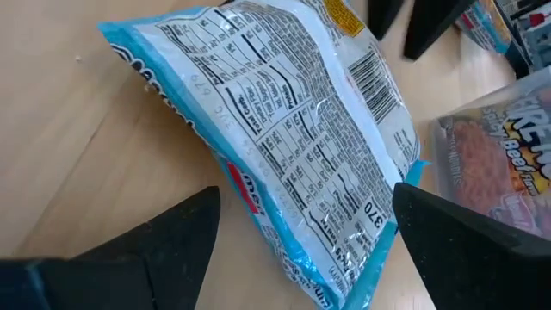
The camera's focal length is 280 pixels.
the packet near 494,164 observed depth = 19 centimeters
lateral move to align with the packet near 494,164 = Right by 14 centimeters
